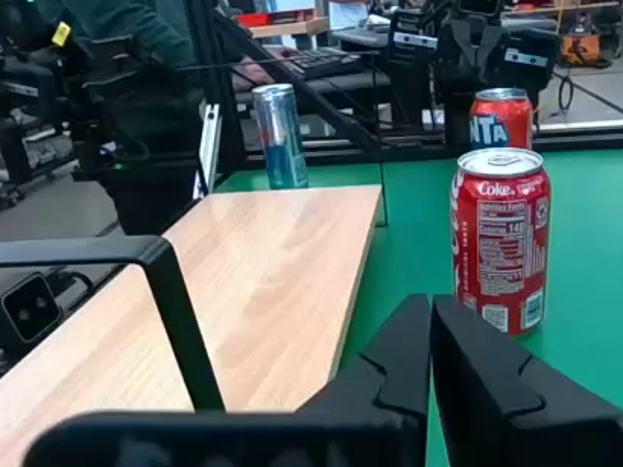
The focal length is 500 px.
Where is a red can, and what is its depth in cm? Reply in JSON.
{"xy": [502, 114], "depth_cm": 52.9}
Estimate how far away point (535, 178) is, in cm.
31.2
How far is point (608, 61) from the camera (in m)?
4.19
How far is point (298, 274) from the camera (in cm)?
36.5
